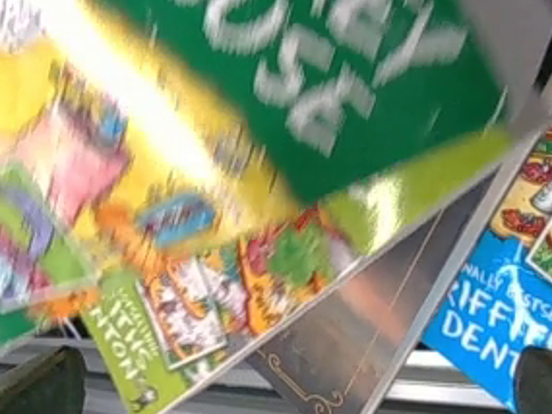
The extra depth of the point at column 332, row 353 over the point at column 481, row 198 is 2.2 inches.
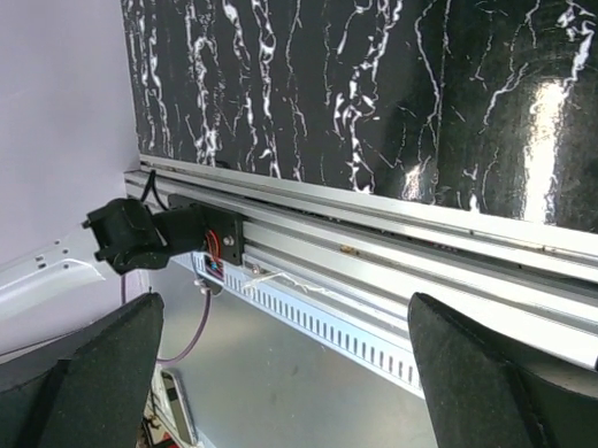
The extra depth of the point at column 106, row 101 over the point at column 98, row 418 is 27.8 inches.
